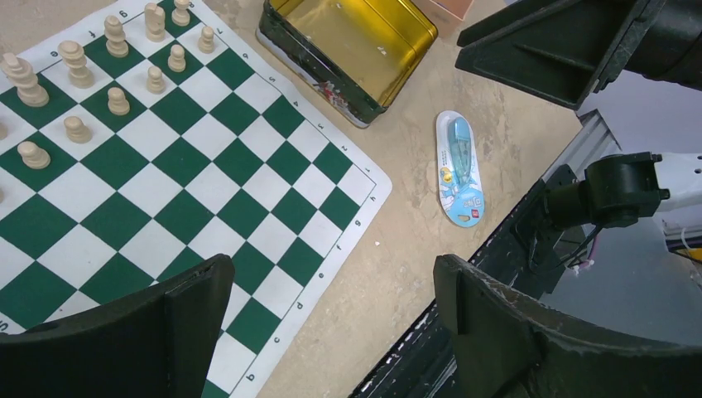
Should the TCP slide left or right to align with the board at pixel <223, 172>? Left.
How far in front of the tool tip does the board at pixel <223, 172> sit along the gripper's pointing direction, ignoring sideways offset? 17.4 cm.
